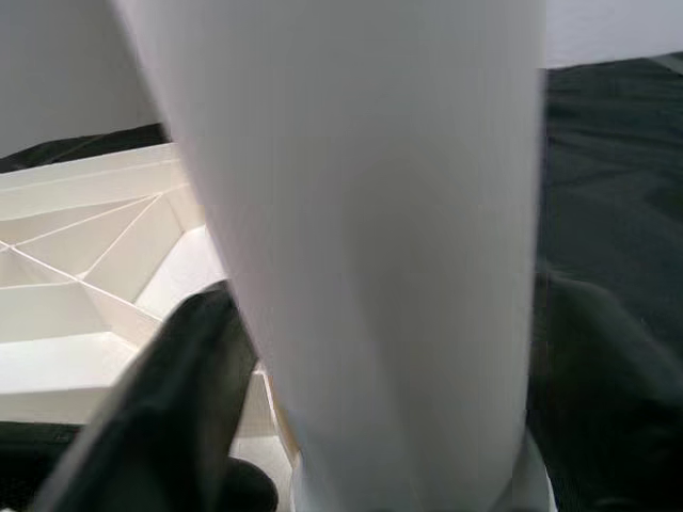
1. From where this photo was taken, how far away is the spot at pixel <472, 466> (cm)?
Looks like 6.2 cm.
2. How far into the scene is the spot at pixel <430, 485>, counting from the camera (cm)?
Depth: 6.2 cm.
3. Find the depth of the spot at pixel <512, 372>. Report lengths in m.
Around 0.060 m.
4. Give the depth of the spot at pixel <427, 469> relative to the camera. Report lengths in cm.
The depth is 6.1 cm.
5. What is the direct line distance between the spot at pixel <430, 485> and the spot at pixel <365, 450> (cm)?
Best guess: 1.1 cm.
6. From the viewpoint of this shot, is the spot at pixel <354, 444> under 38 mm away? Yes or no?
no
